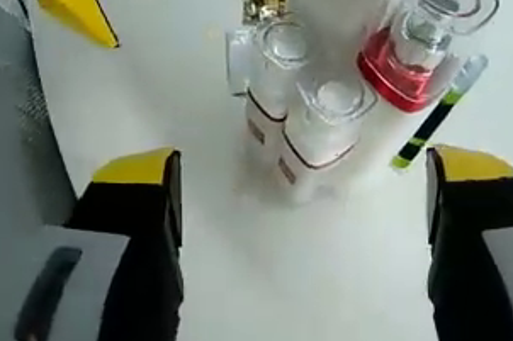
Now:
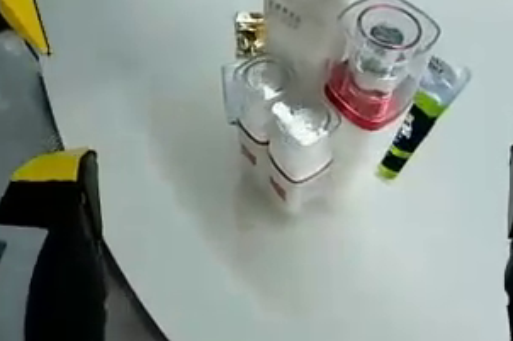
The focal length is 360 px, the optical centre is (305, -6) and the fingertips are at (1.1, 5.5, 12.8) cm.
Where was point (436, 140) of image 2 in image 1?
[448, 130]
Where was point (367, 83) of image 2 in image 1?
[409, 56]
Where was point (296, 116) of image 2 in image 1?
[323, 89]
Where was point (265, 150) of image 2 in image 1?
[280, 127]
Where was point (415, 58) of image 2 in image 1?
[471, 31]
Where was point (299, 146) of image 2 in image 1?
[324, 125]
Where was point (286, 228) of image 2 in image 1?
[288, 218]
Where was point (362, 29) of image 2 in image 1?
out of view
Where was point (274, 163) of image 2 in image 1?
[289, 144]
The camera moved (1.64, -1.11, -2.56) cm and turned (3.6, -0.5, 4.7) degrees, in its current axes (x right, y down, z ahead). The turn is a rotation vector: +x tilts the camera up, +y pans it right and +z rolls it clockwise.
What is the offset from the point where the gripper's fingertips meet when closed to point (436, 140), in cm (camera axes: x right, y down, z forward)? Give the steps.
Same point in image 1: (448, 130)
Lens distortion: too large to triangulate
Estimated depth ≈ 27.9 cm
Right of the camera ≈ 11.3 cm
Down from the camera ≈ 12.7 cm
From the fingertips = (right, down, depth) − fingertips = (11.3, 12.7, 27.9) − (1.1, 5.5, 12.8) = (10.2, 7.2, 15.1) cm
Between the fingers? no
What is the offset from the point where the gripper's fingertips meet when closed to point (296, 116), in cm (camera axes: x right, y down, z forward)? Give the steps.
Same point in image 1: (323, 89)
Lens distortion: small
Corrected for the turn = (323, 89) rotated by (-3.6, 0.5, -4.7) degrees = (335, 112)
Disparity in x = 335 − 296 = 39 px
Pixels from centre = 335 − 305 = 30 px
Depth = (focal length × move right − pixels from centre × move ahead) ÷ disparity = (360 × 1.64 − 30 × (-2.56)) ÷ 39 = (590.4 − (-76.8)) ÷ 39 = 667.2 ÷ 39 = 17.1 cm
Right of the camera ≈ -0.5 cm
Down from the camera ≈ 6.0 cm
From the fingertips = (right, down, depth) − fingertips = (-0.5, 6.0, 17.1) − (1.1, 5.5, 12.8) = (-1.6, 0.5, 4.3) cm
Between the fingers? no
